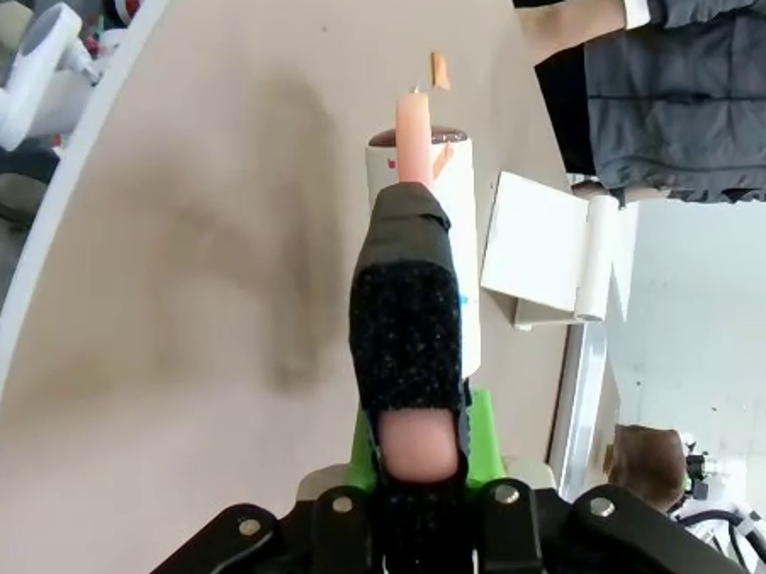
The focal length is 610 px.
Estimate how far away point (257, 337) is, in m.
0.235
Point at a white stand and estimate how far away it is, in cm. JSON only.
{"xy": [554, 250], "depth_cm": 49.7}
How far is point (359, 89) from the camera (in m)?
0.285
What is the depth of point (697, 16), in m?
0.630
